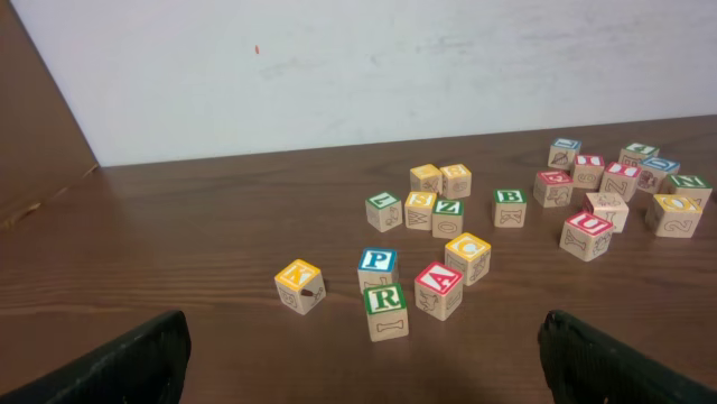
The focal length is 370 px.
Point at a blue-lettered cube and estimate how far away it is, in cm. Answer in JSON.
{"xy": [379, 258], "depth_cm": 31.9}
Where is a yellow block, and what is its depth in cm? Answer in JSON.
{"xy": [299, 273], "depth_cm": 31.4}
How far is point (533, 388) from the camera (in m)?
0.24
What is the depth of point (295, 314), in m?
0.32
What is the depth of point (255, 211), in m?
0.47
